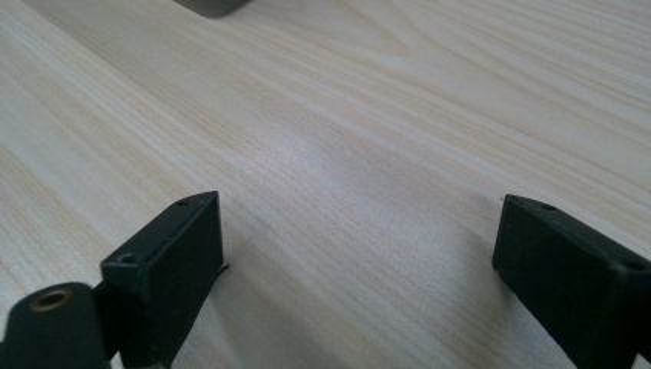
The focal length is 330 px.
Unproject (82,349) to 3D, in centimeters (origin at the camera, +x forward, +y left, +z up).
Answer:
(4.4, 3.2, -2.2)

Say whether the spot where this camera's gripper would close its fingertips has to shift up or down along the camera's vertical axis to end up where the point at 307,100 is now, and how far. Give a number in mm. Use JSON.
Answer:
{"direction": "up", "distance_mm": 40}

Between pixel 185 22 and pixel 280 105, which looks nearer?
pixel 280 105

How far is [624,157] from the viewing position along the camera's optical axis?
120 mm

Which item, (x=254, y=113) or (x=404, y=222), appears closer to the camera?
(x=404, y=222)

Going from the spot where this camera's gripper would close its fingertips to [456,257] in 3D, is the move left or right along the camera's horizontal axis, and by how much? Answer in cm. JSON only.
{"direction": "right", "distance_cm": 3.2}

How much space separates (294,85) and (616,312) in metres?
0.119

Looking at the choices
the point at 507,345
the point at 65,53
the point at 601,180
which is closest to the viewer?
the point at 507,345

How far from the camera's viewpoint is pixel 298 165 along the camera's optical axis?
0.386 ft

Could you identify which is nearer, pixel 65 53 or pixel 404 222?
pixel 404 222

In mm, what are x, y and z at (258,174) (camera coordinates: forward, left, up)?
(116, 23, 3)

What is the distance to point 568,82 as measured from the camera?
0.138 m

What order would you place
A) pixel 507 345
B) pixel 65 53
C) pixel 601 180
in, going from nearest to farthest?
pixel 507 345, pixel 601 180, pixel 65 53

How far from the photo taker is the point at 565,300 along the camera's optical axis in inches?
2.54

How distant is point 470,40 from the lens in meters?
0.150

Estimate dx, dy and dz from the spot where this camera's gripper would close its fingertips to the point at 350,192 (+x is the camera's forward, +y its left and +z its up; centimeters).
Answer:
(0.0, 0.0, 0.4)

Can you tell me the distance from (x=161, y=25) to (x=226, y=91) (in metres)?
0.054

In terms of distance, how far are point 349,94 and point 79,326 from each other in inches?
4.43

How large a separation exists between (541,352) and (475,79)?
10.2 centimetres

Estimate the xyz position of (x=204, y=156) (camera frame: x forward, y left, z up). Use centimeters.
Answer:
(11.9, 4.3, 1.0)

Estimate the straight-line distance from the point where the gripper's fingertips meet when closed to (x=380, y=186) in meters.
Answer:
0.012

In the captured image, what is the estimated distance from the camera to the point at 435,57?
14.4 centimetres

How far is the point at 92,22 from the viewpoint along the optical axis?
0.155 metres

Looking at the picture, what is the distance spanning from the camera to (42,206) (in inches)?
4.31

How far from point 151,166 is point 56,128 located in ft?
0.144

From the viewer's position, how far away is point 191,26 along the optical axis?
0.153 metres

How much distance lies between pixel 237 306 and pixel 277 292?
1.2cm
